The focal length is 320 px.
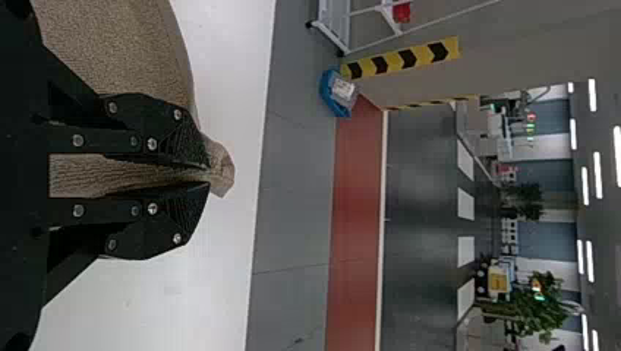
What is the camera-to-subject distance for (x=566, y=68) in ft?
6.462

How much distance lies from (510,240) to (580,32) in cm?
1382.6

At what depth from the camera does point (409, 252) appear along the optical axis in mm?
3530

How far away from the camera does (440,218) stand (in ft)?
15.688

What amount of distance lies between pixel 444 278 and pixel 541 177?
10.527 metres

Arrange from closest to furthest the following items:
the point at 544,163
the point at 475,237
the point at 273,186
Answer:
the point at 273,186 → the point at 475,237 → the point at 544,163

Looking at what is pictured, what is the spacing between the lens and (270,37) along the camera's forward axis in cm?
48.3

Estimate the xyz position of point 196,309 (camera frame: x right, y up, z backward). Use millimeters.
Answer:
(-135, -155, -362)

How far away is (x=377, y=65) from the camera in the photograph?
84.93 inches

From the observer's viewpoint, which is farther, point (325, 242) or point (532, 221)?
point (532, 221)

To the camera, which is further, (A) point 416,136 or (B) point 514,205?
(B) point 514,205

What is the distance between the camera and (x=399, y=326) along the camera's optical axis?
10.472 ft

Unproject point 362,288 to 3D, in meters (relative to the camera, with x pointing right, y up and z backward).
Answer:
(0.374, -0.912, -2.520)

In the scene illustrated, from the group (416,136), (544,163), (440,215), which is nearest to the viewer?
(416,136)

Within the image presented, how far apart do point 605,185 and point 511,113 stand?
10.412 ft

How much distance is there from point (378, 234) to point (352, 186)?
649 mm

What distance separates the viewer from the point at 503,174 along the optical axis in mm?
13166

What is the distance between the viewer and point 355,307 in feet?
7.920

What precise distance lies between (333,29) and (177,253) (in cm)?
206.6

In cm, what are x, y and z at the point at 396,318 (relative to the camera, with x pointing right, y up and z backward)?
(79.7, -142.2, -312.0)

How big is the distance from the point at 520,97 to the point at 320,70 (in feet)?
32.768

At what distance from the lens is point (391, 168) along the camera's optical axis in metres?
3.131
